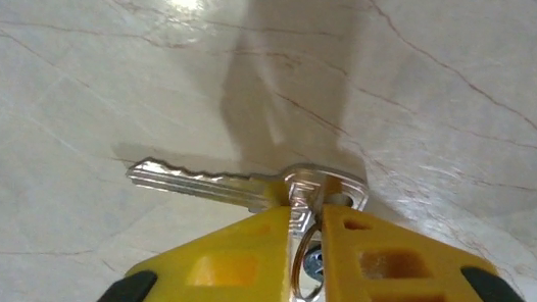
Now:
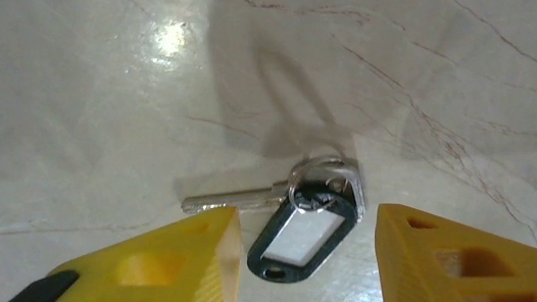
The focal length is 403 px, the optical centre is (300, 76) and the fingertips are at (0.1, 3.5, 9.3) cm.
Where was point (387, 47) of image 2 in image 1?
[326, 93]
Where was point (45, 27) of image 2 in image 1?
out of view
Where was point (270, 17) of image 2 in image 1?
[178, 58]
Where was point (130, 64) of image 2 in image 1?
[28, 104]
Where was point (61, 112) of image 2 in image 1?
out of view
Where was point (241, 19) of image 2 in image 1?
[144, 60]
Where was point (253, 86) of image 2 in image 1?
[174, 129]
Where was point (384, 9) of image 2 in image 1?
[318, 51]
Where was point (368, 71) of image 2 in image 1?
[305, 118]
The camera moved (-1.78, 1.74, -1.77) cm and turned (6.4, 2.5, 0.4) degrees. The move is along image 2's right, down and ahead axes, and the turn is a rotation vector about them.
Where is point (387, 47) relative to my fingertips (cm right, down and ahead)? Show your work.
Match in image 1: (326, 93)
Lens distortion: small
Corrected for the turn = (326, 93) rotated by (-6.4, -2.5, -0.4) degrees = (309, 138)
Parallax in y = 138 - 47 = 91 px
Pixels from centre = 138 - 76 = 62 px
Depth = (focal length · move down - pixels from centre · move ahead) / parallax = (403 · 1.74 - 62 · (-1.77)) / 91 = (701.22 - (-109.74)) / 91 = 810.96 / 91 = 8.9 cm
Right of the camera = (x - centre x) · depth / focal length = (387 - 300) · 8.9 / 403 = 1.9 cm
Down from the camera = (y - centre y) · depth / focal length = (47 - 76) · 8.9 / 403 = -0.6 cm
From the fingertips = (right, down, depth) - fingertips = (1.9, -0.6, 8.9) - (0.1, 3.5, 9.3) = (1.8, -4.1, -0.4) cm
Between the fingers? no
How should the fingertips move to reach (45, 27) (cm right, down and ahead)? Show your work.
Match in image 1: out of view, so can't triangulate
Depth ≈ 8.9 cm
Right of the camera = (x - centre x) · depth / focal length = (45 - 300) · 8.9 / 403 = -5.6 cm
Down from the camera = (y - centre y) · depth / focal length = (27 - 76) · 8.9 / 403 = -1.1 cm
From the fingertips = (right, down, depth) - fingertips = (-5.6, -1.1, 8.9) - (0.1, 3.5, 9.3) = (-5.7, -4.6, -0.4) cm
Between the fingers? no
